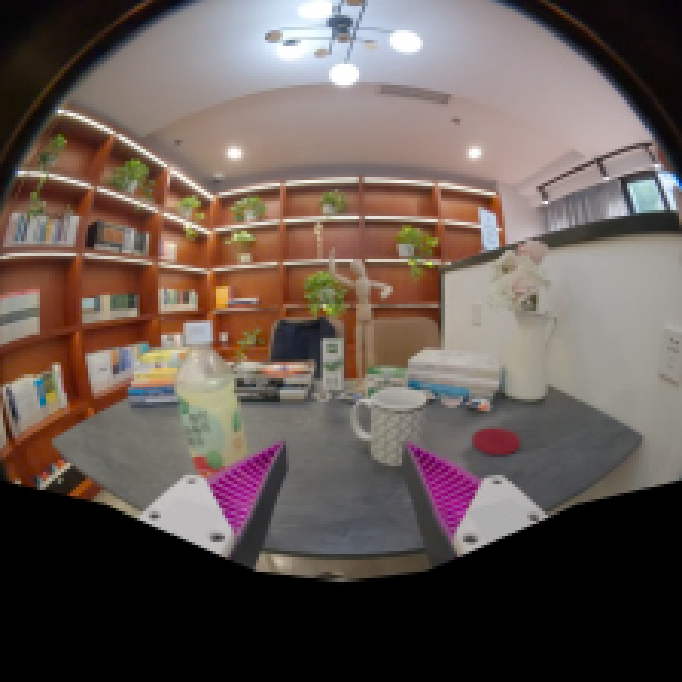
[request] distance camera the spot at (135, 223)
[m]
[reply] That's 1.606 m.
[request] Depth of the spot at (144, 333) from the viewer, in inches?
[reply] About 73.0 in from the camera.
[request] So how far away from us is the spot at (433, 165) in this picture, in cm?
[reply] Its depth is about 222.2 cm.
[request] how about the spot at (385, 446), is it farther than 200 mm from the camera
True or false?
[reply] true
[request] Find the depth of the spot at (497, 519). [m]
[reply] It's 0.061 m away.
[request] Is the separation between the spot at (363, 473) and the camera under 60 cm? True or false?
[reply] true
